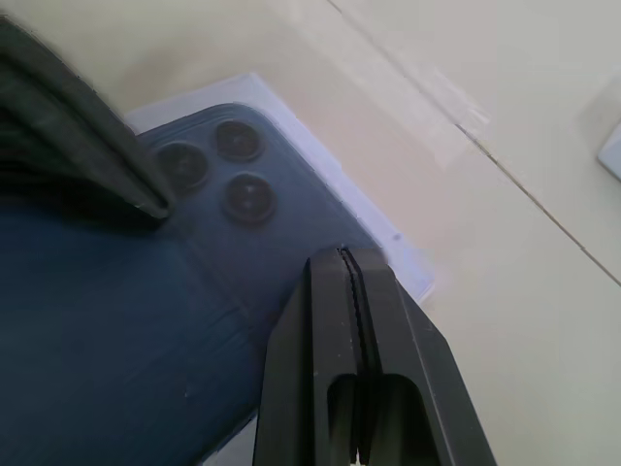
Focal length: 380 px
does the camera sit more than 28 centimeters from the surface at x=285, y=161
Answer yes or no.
no
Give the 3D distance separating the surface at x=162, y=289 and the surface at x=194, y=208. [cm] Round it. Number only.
2
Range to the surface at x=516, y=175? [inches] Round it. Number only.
7
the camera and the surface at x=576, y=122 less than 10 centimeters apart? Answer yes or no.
no
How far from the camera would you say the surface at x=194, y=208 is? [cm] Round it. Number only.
10
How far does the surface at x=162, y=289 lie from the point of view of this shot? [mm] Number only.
91
